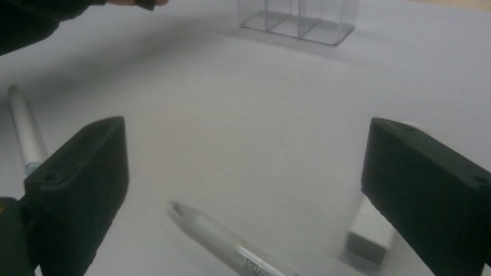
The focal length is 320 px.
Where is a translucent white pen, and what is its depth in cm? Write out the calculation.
Pixel: (235, 248)
Edge pixels: (232, 269), (247, 244)
Size in pixels = √((247 - 232)² + (269 - 244)²) = 29 px
Real size ≈ 1.6 cm
Depth = focal length × real size / size in pixels = 320 × 1.6 / 29 = 17.7 cm
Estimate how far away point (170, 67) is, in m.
0.35
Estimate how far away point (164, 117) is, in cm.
27.9
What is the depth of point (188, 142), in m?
0.25
